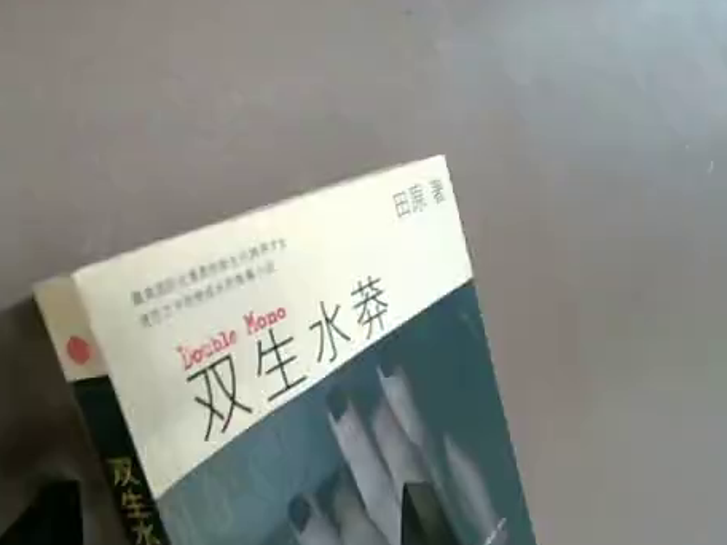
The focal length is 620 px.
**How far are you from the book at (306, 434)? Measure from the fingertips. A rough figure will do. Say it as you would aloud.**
One inch

